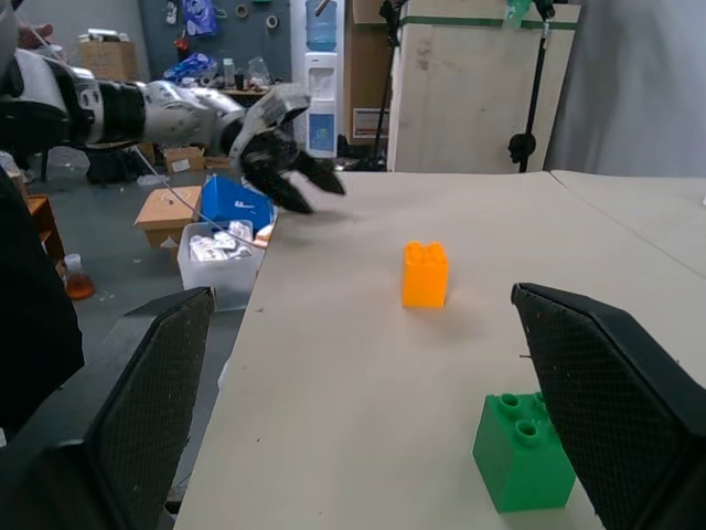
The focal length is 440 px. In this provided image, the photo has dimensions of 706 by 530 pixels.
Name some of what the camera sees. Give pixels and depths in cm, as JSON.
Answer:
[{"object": "green cube", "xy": [523, 451], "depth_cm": 17.3}]

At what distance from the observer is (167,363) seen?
0.244ft

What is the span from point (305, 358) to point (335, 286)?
0.09 metres

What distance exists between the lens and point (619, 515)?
0.220ft

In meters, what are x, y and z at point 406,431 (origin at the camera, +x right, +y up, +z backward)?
(0.032, -0.087, -0.225)

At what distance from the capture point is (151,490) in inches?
2.61

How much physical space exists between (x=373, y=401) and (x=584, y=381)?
0.18 meters

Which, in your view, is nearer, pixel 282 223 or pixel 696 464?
pixel 696 464

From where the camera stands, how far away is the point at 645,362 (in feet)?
0.21

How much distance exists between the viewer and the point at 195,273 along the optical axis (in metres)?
1.55

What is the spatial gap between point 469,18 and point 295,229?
2.941ft

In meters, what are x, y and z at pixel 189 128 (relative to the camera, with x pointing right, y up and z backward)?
(-0.162, 0.140, -0.452)

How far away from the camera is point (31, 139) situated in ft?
1.11

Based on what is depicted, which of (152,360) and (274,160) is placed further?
(274,160)

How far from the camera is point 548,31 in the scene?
1066mm

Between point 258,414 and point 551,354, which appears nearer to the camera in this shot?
point 551,354

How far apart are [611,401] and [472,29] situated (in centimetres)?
119.9

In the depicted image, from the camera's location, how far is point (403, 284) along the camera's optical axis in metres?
0.33
